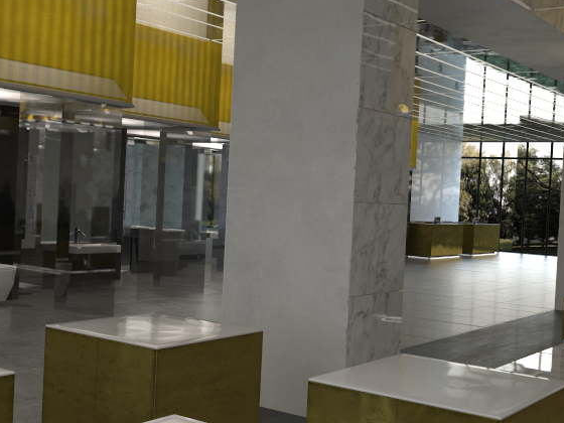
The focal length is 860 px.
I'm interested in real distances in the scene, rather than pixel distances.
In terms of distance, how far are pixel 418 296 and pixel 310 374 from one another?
13663 mm

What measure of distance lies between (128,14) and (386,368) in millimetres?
10360

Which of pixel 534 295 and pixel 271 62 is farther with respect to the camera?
pixel 534 295

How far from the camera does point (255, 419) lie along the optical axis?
7927 mm

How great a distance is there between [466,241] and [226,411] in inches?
1462

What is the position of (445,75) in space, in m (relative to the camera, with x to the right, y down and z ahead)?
(4.35, -3.71, 24.40)

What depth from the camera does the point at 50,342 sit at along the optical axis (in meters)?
7.29

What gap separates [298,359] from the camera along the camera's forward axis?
31.4 feet

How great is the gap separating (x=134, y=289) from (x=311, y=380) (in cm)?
1466

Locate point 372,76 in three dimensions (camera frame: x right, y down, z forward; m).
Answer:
(0.93, -1.45, 9.46)

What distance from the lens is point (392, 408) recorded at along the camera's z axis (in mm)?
5656

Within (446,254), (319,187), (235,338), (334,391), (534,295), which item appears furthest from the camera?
(446,254)

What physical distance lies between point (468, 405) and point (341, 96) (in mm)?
4510

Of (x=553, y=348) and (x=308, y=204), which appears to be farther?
(x=553, y=348)

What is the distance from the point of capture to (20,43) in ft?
42.7

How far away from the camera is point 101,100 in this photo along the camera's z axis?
1460cm

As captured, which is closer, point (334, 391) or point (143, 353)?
point (334, 391)

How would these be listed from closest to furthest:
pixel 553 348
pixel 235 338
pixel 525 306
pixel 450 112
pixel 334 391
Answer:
pixel 334 391 < pixel 235 338 < pixel 553 348 < pixel 525 306 < pixel 450 112

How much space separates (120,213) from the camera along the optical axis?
21.9 meters

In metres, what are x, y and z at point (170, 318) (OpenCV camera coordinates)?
(-1.08, 1.03, 8.22)

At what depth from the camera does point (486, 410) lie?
5.46 meters

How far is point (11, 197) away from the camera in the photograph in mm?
16775

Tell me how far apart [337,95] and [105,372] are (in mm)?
4057
